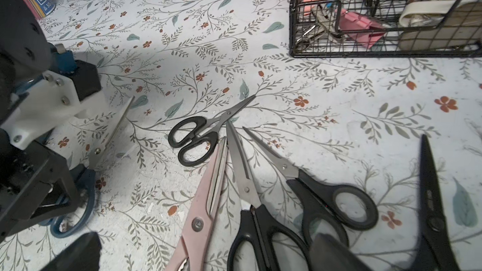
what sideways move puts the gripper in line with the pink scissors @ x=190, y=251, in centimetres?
left by 1.8 cm
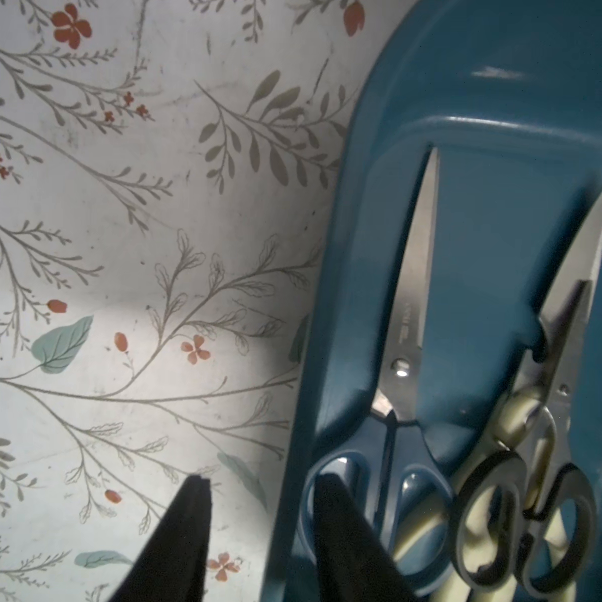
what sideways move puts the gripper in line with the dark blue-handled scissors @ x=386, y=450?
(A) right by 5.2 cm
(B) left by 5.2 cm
A
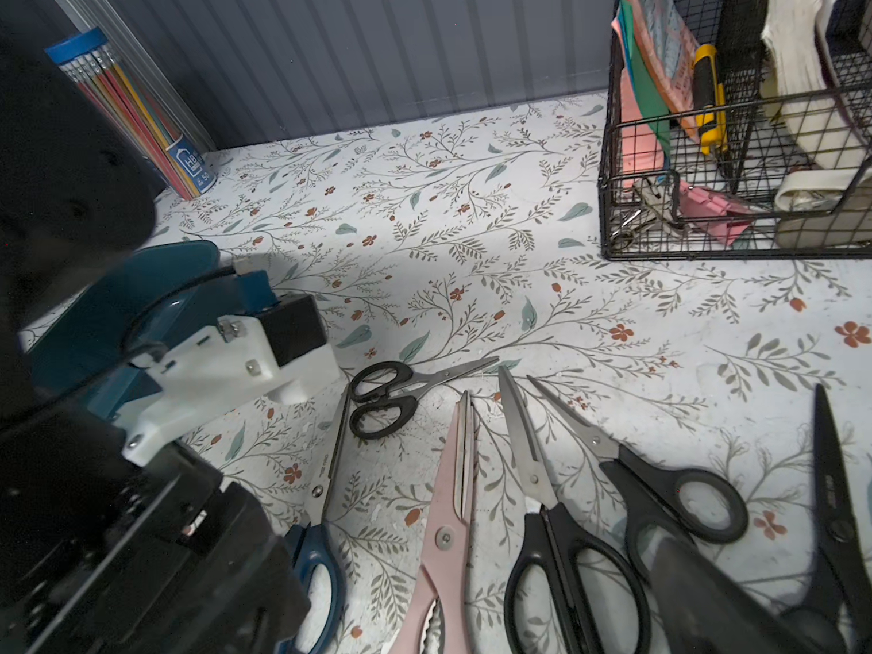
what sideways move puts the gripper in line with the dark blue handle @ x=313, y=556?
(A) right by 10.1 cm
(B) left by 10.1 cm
B
